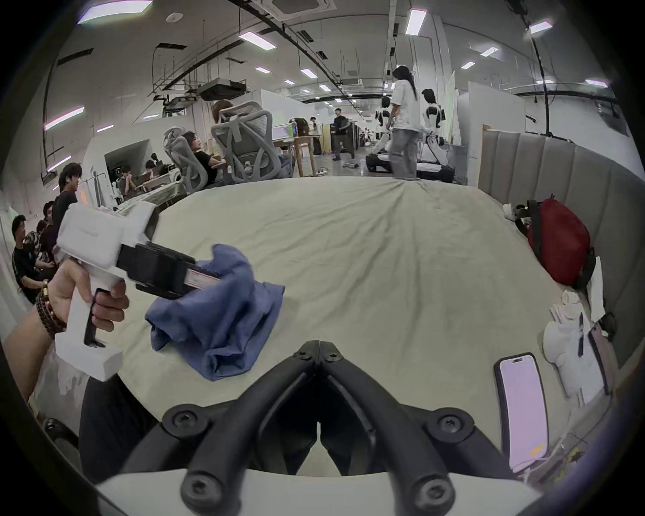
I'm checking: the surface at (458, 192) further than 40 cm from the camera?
Yes.
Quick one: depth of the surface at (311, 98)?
555.6 cm, roughly.
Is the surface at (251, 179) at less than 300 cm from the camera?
Yes.
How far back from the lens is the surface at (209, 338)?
About 19.5 cm from the camera.
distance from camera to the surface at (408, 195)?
Somewhere near 68.0 cm.
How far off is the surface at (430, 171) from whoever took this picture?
I'd say 231.1 cm.
